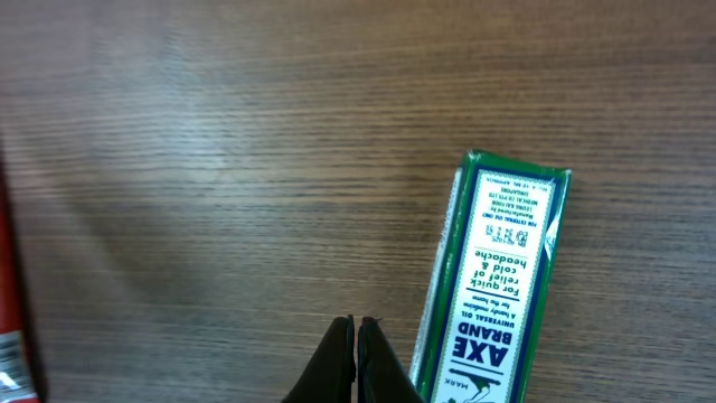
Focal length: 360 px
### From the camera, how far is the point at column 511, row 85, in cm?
14.0 cm, roughly.

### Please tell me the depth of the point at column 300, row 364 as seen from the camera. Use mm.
The depth is 153 mm.

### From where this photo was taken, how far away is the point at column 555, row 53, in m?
Approximately 0.138 m.

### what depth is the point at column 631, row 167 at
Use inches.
It's 5.3 in away.

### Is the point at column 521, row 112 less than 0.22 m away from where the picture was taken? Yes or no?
Yes

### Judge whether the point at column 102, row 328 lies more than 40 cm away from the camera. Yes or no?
No

